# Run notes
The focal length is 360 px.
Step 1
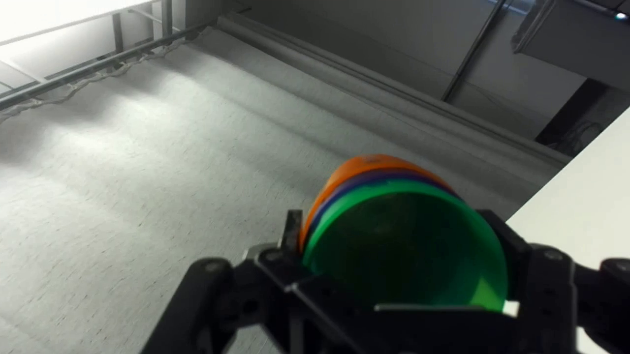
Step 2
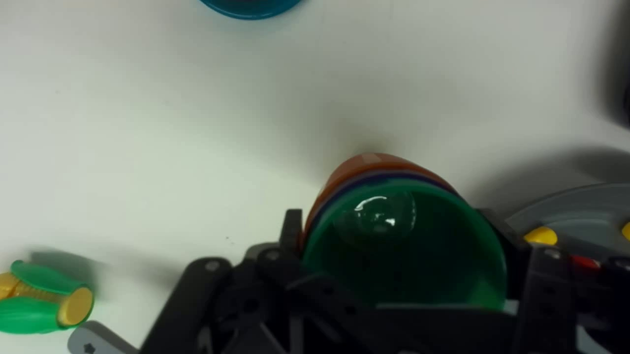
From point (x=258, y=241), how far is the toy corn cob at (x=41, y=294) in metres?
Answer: 0.16 m.
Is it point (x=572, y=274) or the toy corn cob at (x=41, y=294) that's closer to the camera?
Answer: Point (x=572, y=274).
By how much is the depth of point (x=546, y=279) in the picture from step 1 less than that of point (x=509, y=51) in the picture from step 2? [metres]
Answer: 0.14 m.
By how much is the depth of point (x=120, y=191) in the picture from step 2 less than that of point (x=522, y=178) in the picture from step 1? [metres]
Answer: 1.61 m.
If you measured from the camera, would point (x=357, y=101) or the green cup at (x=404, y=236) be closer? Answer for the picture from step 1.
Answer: The green cup at (x=404, y=236).
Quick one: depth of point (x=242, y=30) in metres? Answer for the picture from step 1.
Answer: 2.44 m.
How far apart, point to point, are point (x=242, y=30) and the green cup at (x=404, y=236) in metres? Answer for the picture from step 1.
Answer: 2.54 m.
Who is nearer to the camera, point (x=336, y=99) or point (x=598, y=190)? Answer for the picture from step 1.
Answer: Point (x=598, y=190).
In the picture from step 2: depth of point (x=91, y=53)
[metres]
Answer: 0.25 m.
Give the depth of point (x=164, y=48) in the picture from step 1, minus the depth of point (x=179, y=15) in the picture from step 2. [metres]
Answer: 1.84 m.
